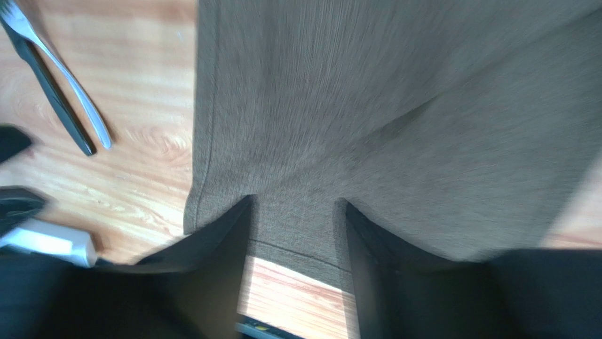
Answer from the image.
the fabric at x=410, y=107 L-R distance from jaws: right: 6.8 centimeters
the fork at x=15, y=19 lateral position vs fingertips: left: 23.3 centimeters
TCP advance needed to reach the fabric at x=410, y=107: 6.1 centimeters
